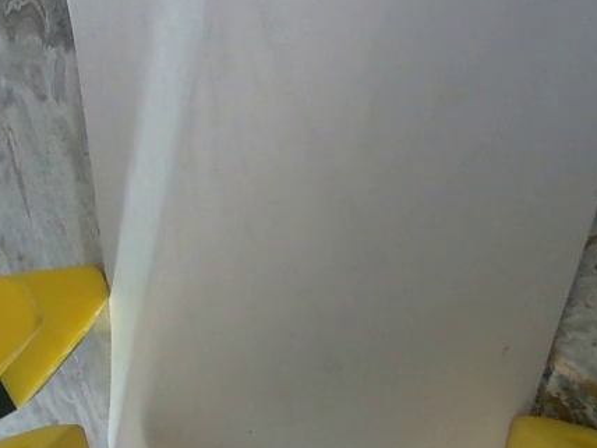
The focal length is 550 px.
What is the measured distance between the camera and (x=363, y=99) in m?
0.106

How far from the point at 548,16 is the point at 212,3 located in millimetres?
83

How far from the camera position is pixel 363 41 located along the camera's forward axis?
10.4 cm

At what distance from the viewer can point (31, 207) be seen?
0.276 metres

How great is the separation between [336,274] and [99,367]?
0.550ft

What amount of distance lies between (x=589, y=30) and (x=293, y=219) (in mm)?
69

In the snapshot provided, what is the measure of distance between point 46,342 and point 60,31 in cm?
12.4

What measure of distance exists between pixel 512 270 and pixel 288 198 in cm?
5.3

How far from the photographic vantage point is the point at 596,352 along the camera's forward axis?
0.084 metres

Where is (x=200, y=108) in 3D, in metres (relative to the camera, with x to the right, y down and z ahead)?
(-0.026, -0.031, 0.146)

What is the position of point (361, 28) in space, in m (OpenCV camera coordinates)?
(0.012, -0.037, 0.104)

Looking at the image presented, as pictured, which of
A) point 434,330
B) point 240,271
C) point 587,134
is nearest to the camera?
point 587,134

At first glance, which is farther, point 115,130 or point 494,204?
point 115,130

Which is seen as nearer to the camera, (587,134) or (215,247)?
(587,134)

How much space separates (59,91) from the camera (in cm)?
22.4

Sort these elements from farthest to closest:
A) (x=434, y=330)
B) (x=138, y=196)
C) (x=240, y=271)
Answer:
(x=138, y=196) > (x=240, y=271) > (x=434, y=330)

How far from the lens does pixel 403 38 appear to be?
0.098 m

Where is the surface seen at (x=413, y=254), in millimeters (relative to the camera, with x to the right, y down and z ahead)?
(22, 6, 103)

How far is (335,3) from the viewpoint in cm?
10.8

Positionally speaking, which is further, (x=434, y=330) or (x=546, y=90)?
(x=434, y=330)

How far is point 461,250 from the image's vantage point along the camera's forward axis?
0.097m

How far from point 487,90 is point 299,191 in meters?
0.047

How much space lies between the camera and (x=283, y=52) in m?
0.120
